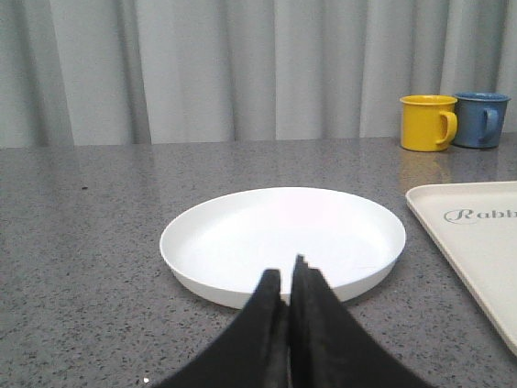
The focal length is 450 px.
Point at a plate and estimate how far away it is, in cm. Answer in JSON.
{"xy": [218, 246], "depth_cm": 36.8}
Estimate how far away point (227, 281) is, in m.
0.314
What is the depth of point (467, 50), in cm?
67.2
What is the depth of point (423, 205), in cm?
43.3
